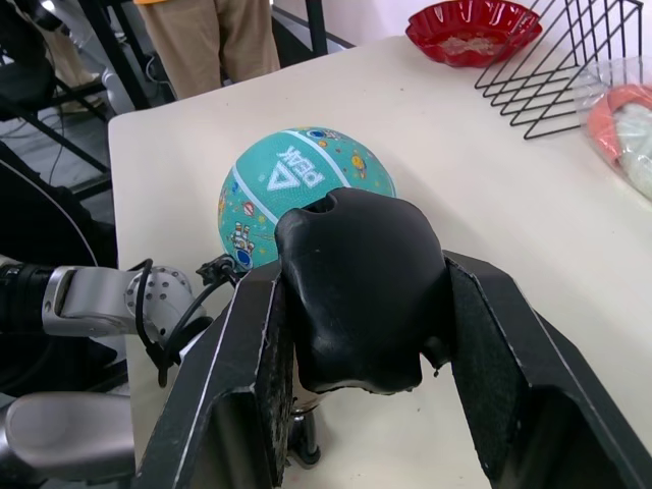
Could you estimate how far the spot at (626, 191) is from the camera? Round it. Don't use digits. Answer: Forty-seven centimetres.
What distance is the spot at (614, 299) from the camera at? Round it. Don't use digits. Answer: Thirty-nine centimetres.
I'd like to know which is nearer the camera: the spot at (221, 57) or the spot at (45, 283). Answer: The spot at (45, 283).
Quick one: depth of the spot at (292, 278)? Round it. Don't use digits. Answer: Eight centimetres.
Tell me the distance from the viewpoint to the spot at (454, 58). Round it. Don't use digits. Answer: Sixty-six centimetres.
